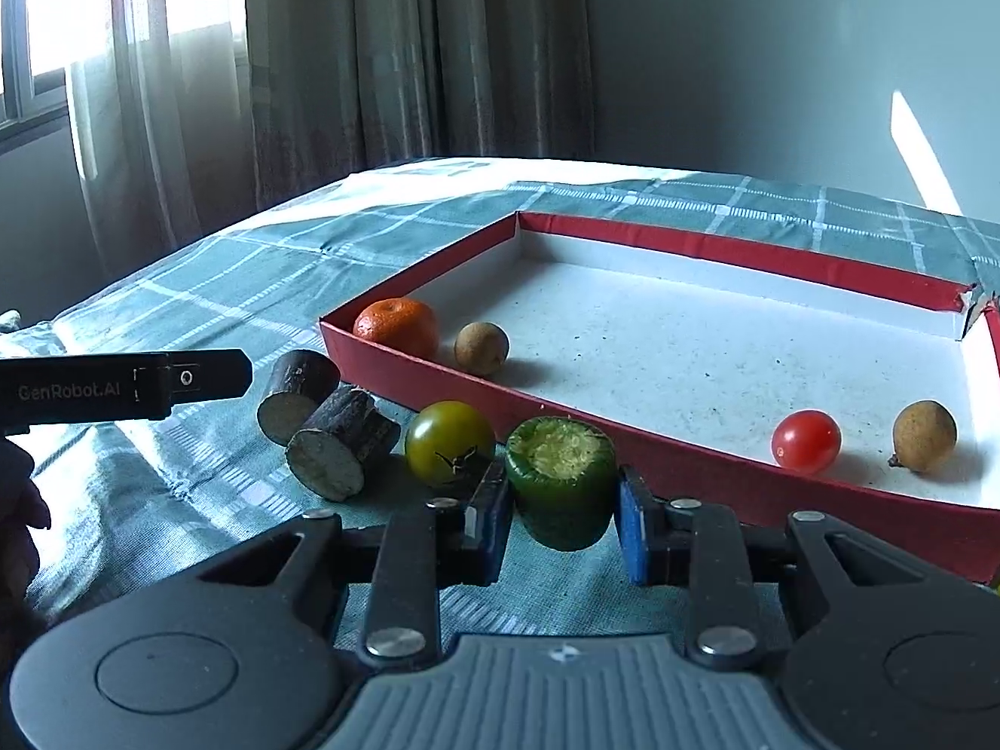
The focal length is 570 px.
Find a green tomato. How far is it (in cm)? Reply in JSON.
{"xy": [448, 439], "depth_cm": 19.6}
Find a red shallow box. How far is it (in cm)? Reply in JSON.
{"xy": [679, 341], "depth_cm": 29.5}
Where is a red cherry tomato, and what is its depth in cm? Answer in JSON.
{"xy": [804, 443], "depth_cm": 19.3}
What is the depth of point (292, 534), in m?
0.080
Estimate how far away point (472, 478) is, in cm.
19.9
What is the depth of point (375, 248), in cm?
44.5
